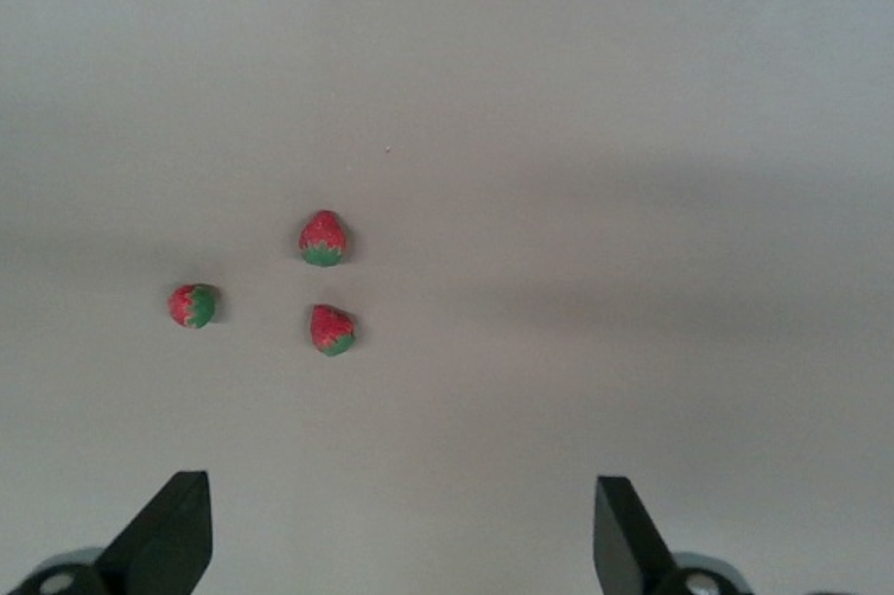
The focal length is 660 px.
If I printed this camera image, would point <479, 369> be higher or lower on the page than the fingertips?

Higher.

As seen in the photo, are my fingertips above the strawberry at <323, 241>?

No.

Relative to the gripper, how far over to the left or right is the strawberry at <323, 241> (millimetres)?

Left by 75 millimetres.

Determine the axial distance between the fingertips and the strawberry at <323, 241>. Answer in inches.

Around 11.3 inches.

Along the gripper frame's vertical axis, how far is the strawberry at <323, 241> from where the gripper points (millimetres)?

Up by 34 millimetres.

